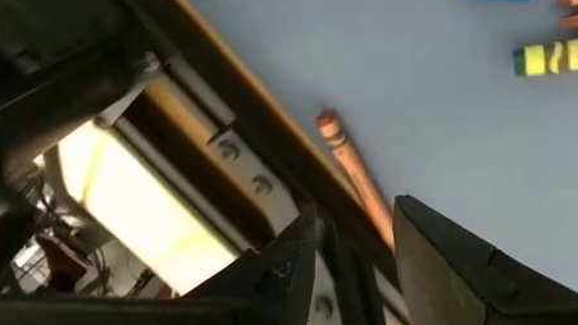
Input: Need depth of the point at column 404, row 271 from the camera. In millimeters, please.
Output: approximately 92mm
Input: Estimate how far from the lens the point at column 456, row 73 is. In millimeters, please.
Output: approximately 144mm
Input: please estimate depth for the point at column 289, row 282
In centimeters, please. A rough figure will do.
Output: approximately 6cm
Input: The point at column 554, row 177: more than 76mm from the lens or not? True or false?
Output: true
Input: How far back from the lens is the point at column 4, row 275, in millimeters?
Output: approximately 108mm
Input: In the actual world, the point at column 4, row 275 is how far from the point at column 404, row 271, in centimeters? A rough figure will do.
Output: approximately 10cm
